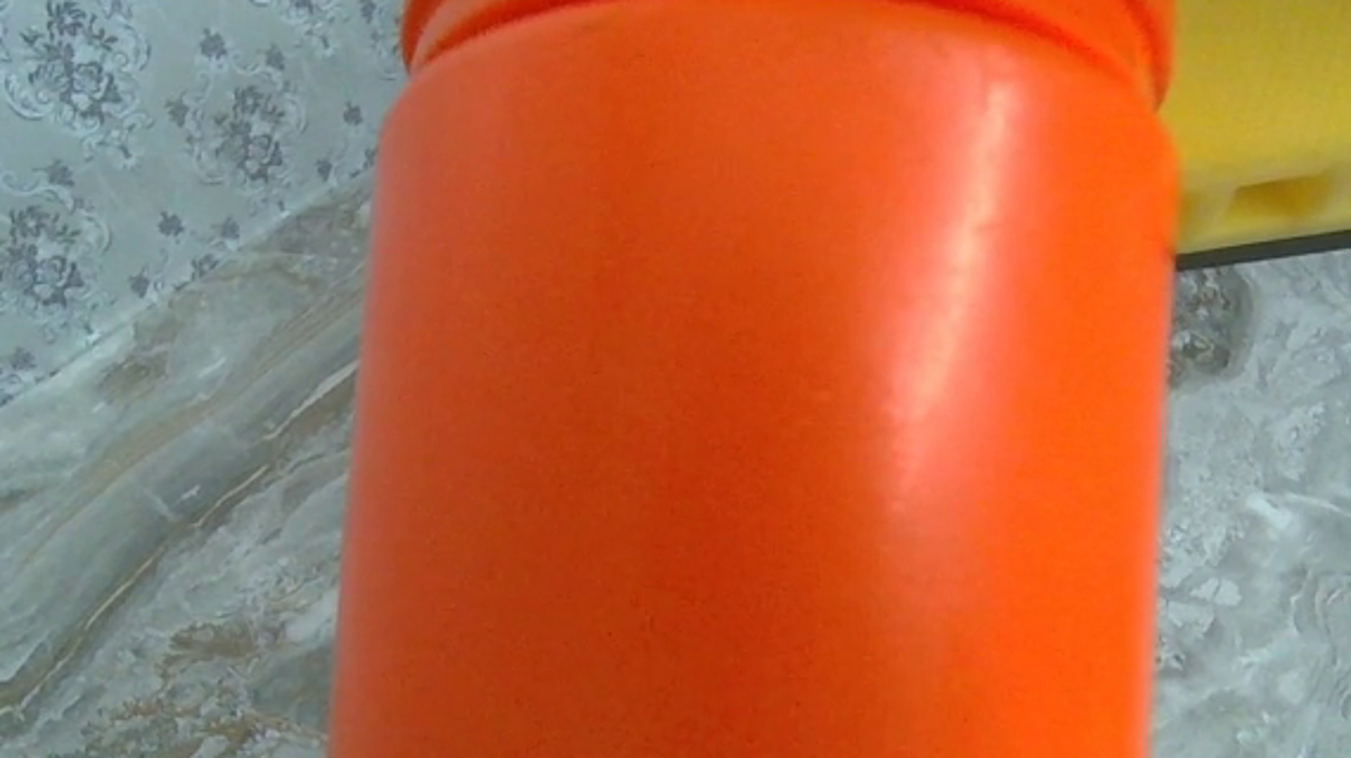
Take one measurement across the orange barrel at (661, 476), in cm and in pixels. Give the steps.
Actual size ≈ 4.8 cm
Opposite edges: (355, 461), (1155, 501)
Apparent size = sqrt((1155 - 355)^2 + (501 - 461)^2) = 801 px
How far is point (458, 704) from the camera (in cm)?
5.0
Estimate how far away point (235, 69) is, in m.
0.442
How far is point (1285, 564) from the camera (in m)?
0.335
